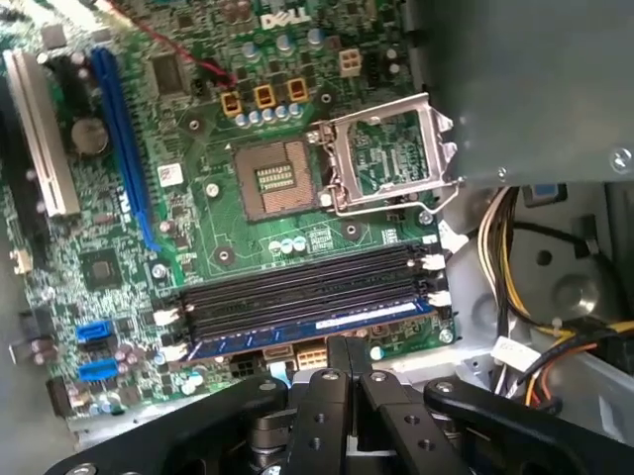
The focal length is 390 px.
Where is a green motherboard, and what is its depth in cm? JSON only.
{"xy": [208, 247], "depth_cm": 22.4}
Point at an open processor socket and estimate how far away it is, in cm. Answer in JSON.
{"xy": [272, 177], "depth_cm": 22.0}
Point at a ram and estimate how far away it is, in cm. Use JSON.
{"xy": [297, 332], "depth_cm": 20.6}
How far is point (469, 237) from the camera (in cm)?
22.8
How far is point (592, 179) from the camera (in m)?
0.107
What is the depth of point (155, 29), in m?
0.210
